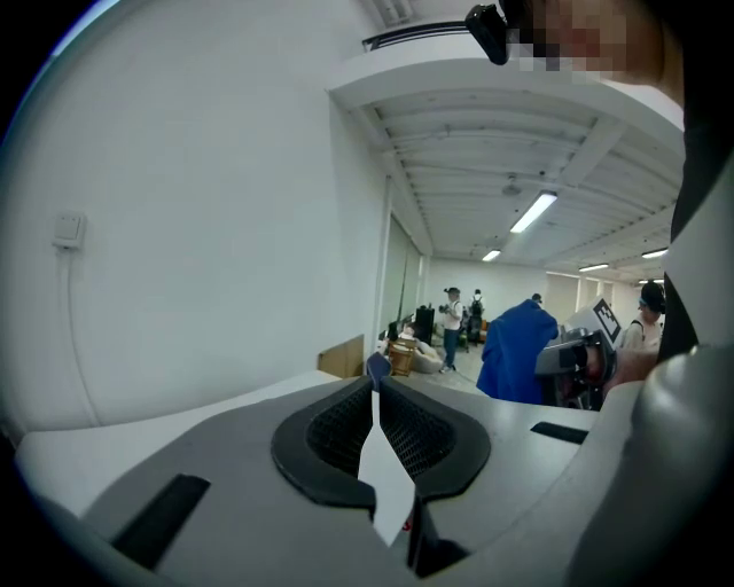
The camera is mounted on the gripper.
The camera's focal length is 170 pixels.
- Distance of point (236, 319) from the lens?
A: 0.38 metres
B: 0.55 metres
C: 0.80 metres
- B: 0.55 metres
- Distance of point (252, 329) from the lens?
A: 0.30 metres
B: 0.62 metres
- B: 0.62 metres
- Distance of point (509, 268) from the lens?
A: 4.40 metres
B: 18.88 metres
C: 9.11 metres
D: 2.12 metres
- A: 4.40 metres
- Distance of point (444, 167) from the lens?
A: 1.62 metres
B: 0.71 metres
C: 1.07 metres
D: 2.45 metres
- A: 1.62 metres
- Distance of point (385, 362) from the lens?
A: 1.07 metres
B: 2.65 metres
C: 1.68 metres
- C: 1.68 metres
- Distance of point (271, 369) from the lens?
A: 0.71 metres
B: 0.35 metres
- A: 0.71 metres
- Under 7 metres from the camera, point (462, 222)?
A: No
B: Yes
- B: Yes
